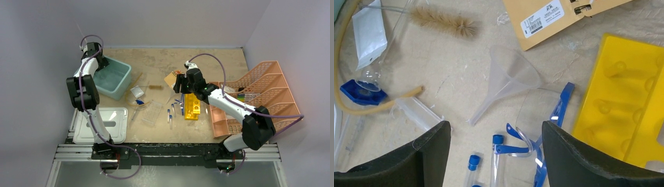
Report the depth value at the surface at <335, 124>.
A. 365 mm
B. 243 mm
A. 365 mm
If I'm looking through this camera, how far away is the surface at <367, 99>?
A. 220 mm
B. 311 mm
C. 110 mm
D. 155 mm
B. 311 mm
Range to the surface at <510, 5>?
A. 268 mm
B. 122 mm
A. 268 mm
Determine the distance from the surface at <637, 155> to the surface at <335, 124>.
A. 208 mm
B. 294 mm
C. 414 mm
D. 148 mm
C. 414 mm
